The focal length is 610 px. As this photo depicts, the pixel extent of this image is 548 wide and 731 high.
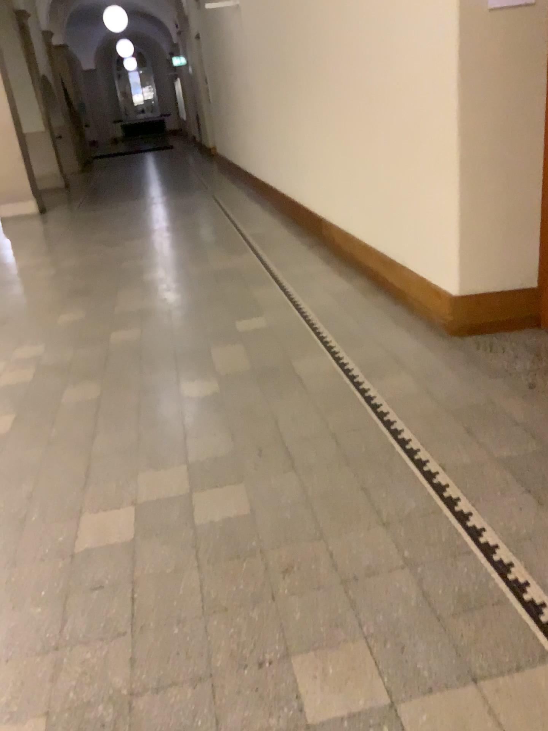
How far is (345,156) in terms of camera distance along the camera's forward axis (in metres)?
4.54

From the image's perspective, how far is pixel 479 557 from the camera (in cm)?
181

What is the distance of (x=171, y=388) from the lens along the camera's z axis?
3114 millimetres

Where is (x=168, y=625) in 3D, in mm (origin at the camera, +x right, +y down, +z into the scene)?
(-291, 718, 1696)

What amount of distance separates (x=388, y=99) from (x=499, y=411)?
6.80ft

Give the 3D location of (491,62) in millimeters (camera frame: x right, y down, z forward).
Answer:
(999, -1391, 2793)

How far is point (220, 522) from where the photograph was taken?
210cm

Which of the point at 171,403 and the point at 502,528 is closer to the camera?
the point at 502,528

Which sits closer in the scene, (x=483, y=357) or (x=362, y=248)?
(x=483, y=357)

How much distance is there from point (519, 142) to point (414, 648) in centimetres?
241

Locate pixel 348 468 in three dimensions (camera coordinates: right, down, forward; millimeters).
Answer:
(280, 387, 2301)

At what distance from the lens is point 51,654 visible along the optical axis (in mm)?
1646

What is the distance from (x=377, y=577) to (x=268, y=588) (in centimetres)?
32

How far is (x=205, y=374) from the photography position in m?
3.23

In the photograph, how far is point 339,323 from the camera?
12.2 feet

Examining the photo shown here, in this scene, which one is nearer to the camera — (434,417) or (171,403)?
(434,417)

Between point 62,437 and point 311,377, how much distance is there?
3.95 feet

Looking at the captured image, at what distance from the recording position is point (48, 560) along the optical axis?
201 centimetres

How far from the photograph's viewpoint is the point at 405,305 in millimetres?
3868

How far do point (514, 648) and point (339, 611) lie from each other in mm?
443

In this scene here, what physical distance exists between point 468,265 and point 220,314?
1667 millimetres

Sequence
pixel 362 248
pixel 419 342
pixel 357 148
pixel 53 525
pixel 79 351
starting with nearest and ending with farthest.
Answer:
pixel 53 525
pixel 419 342
pixel 79 351
pixel 357 148
pixel 362 248

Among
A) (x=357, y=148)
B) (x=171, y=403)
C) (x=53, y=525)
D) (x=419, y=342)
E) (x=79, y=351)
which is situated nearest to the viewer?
(x=53, y=525)
